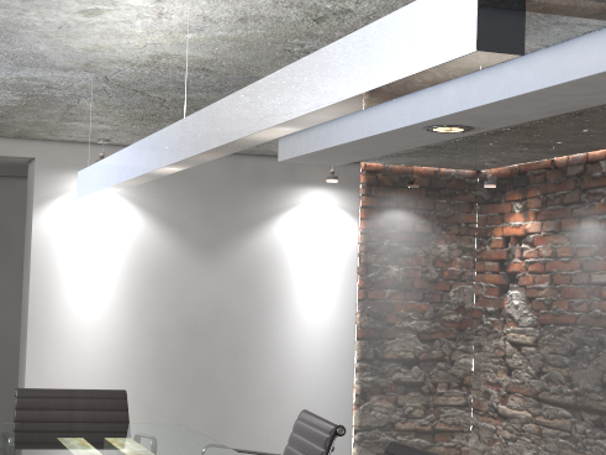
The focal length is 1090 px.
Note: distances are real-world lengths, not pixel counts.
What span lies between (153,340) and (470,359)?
79.8 inches

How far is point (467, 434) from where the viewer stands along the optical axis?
5975 millimetres

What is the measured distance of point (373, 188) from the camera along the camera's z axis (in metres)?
7.22

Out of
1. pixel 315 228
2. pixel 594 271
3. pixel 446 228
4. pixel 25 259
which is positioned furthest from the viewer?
pixel 315 228

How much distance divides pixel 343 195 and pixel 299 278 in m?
0.64

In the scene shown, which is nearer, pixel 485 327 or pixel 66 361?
pixel 485 327

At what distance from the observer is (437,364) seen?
6.31m

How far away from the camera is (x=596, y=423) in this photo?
16.3ft

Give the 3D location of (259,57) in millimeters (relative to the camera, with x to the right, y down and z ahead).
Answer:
(-163, -634, 4100)

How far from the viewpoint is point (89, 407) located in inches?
178

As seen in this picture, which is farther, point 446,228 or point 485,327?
point 446,228

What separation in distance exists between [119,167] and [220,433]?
366 cm

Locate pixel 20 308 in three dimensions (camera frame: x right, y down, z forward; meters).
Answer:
(-2.07, 0.60, 7.88)

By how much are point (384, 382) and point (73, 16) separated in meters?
3.99

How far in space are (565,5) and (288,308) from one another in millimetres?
4452

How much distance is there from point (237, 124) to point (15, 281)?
19.0ft

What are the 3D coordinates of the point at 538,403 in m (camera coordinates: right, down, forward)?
(1.11, 0.84, 5.38)

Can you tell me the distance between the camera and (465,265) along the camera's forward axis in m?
6.08

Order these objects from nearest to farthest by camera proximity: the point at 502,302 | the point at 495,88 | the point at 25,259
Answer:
the point at 495,88
the point at 502,302
the point at 25,259

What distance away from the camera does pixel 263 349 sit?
280 inches

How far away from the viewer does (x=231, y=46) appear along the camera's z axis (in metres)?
3.91

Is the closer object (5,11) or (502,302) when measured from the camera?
(5,11)

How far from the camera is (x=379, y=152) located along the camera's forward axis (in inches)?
227
